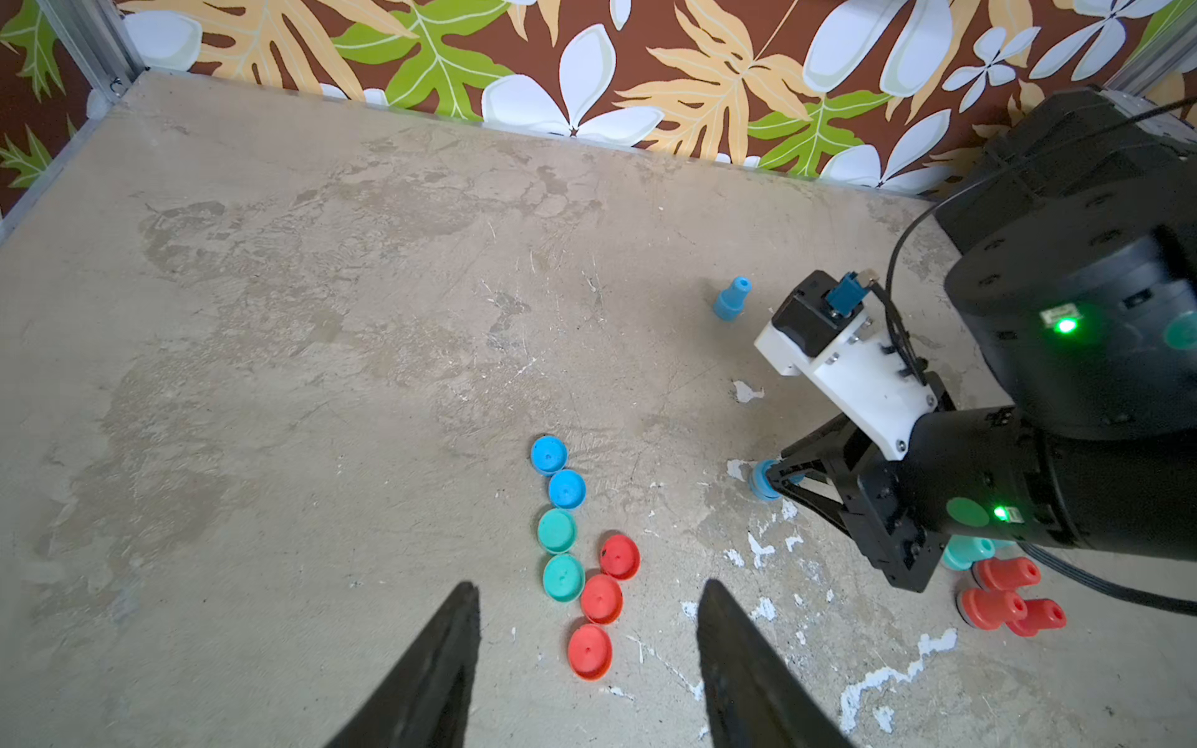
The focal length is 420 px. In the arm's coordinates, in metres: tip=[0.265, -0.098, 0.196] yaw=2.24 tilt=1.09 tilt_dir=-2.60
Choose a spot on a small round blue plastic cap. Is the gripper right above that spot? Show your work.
Small round blue plastic cap: pixel (550, 453)
Spot straight below the gripper: (517, 648)
Error right in the picture ~ 0.012 m
Error up in the picture ~ 0.112 m
Picture right, in the arm's axes = (cos(yaw), sin(yaw)) = (cos(2.24), sin(2.24)) = (-0.620, 0.784)
Picture up, in the arm's axes = (-sin(yaw), cos(yaw)) = (-0.784, -0.620)
Move = error right * picture right + error up * picture up = 0.012 * (-0.620, 0.784) + 0.112 * (-0.784, -0.620) = (-0.095, -0.060) m
Goal = tip + move = (0.265, -0.098) + (-0.095, -0.060) = (0.170, -0.158) m
Distance to move = sqrt((-0.095)**2 + (-0.060)**2) = 0.112 m
Lined up (within 0.02 m)? 0.112 >= 0.02, so no
